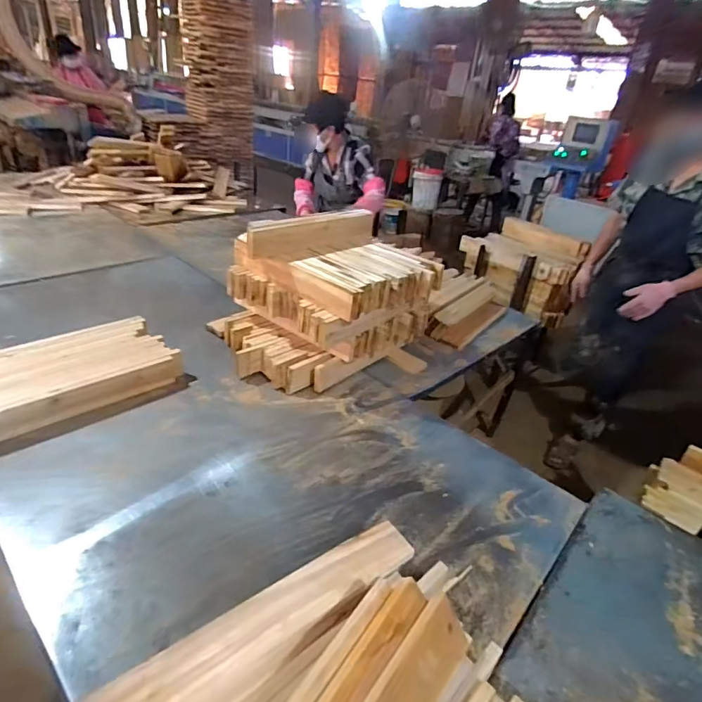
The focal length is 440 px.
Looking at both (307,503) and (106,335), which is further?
(106,335)

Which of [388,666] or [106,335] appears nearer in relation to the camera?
[388,666]

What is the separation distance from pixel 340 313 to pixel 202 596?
696 mm

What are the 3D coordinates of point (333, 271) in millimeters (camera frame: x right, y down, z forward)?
(-48, -221, 1229)

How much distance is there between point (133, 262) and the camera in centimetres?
198.6

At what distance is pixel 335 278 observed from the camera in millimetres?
1193

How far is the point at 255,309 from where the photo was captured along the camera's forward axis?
1.56m

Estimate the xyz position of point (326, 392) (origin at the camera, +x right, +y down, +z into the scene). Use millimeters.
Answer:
(-71, 121, 1310)

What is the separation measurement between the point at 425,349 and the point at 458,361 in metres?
0.14

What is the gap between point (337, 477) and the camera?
1.06 meters

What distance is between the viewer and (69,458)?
1013 mm

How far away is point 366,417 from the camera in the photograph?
1.23 metres

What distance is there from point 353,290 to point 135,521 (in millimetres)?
708

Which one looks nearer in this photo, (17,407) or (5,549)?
(5,549)

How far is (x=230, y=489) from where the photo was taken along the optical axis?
3.173 feet

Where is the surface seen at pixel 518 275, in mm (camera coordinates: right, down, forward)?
(988, -445, 2619)

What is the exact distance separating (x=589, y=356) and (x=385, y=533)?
2034 millimetres

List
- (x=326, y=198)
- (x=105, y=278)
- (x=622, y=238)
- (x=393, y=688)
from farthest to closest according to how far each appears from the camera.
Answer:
(x=326, y=198) > (x=622, y=238) > (x=105, y=278) > (x=393, y=688)

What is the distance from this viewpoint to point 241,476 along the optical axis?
3.308ft

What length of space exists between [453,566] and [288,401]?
2.011 ft

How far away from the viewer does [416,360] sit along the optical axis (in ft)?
5.03

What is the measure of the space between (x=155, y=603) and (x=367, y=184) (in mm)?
2427

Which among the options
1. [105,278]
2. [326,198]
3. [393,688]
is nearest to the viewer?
[393,688]
